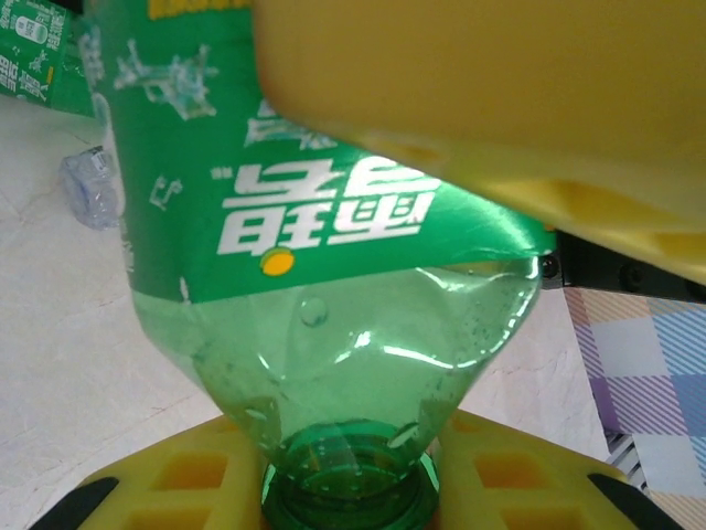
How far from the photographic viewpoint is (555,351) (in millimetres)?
592

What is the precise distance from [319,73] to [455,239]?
33mm

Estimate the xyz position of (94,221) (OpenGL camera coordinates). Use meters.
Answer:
(-0.153, 0.027, -0.261)

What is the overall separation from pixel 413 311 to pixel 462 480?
2.5 centimetres

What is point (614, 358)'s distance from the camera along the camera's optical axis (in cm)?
67.3

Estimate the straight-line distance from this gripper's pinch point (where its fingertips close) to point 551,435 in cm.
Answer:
54.6

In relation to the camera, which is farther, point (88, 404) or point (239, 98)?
point (88, 404)

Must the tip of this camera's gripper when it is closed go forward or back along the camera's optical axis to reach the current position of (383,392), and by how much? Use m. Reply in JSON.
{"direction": "back", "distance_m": 0.031}

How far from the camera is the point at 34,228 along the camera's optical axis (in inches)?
10.58

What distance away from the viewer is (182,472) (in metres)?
0.068

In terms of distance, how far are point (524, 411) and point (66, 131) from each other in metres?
0.537

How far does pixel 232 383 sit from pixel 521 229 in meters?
0.047

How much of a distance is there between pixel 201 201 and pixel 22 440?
275 mm

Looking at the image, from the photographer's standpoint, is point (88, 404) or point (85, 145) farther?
point (85, 145)

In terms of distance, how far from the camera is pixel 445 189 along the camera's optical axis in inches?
2.27

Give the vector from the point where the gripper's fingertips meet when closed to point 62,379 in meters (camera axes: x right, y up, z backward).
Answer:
(-0.173, -0.033, -0.167)

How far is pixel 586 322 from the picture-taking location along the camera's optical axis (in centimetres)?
69.8

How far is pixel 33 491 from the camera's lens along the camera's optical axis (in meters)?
0.241

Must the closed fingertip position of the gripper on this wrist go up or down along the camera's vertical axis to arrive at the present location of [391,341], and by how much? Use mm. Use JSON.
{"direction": "up", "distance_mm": 24}

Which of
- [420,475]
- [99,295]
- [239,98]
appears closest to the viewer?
[239,98]

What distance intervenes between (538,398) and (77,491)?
1.892ft

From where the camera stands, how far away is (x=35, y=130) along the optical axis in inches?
11.06

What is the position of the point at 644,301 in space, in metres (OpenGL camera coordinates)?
(0.439, -0.052, -0.631)

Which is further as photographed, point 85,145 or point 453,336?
point 85,145

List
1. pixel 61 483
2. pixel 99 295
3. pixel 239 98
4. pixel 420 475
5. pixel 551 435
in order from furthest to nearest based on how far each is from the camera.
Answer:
pixel 551 435 > pixel 99 295 > pixel 61 483 > pixel 420 475 > pixel 239 98

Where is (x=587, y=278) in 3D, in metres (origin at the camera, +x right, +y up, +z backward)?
(0.062, -0.003, -0.111)

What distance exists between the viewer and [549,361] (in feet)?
1.895
